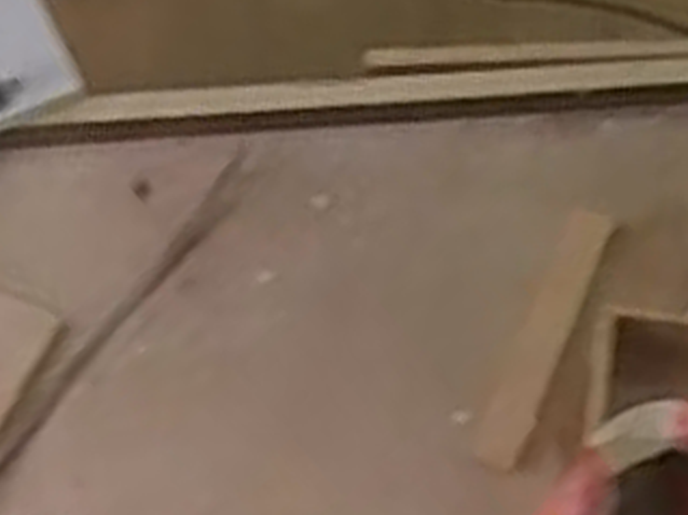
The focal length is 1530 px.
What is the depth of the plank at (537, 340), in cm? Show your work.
Opposite edges: (598, 212), (487, 465)
Real size ≈ 29.6 cm
Size in pixels = √((598 - 487)² + (465 - 212)²) = 276 px
Depth = focal length × real size / size in pixels = 1530 × 29.6 / 276 = 164.1 cm
